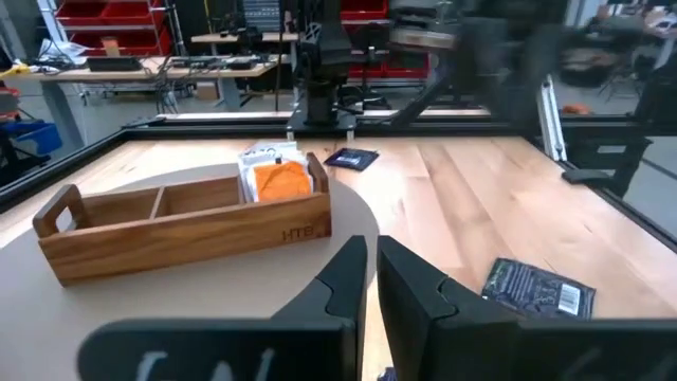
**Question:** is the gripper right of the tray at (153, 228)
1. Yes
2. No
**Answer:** 1

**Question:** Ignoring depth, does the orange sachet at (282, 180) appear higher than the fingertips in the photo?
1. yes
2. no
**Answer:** 1

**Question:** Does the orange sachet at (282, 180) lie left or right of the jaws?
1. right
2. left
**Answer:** 2

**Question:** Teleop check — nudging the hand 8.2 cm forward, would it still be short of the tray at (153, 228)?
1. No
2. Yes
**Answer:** 2

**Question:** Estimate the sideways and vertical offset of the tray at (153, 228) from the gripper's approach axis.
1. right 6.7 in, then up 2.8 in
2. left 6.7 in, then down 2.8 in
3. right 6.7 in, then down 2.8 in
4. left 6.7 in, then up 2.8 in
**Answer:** 2

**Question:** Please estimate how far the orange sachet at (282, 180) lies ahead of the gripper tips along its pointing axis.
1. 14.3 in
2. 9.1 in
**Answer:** 2

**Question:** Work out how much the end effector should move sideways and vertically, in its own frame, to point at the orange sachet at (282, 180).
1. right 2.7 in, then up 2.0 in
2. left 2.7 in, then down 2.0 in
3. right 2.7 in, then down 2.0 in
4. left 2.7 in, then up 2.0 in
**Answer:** 2

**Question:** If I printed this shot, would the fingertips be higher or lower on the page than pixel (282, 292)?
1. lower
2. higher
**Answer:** 2

